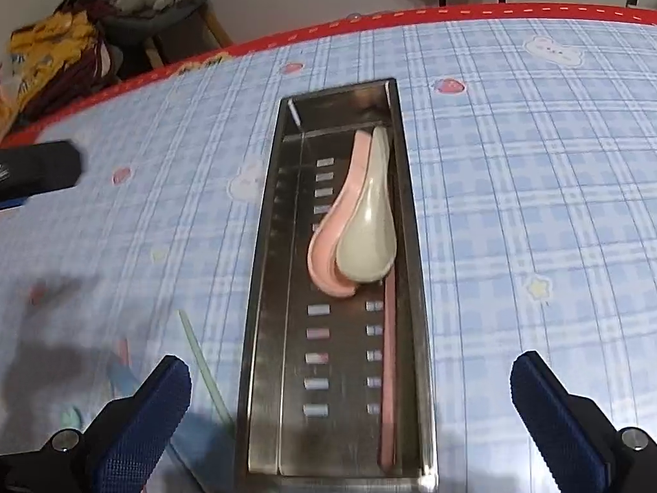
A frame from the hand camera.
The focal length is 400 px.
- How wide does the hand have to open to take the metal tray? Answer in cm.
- roughly 9.4 centimetres
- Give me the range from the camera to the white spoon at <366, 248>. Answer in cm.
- I'd estimate 24.1 centimetres.
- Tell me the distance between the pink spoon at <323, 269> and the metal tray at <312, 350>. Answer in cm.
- Approximately 5.0 centimetres.
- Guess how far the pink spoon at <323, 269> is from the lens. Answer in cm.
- I'd estimate 23.7 centimetres.
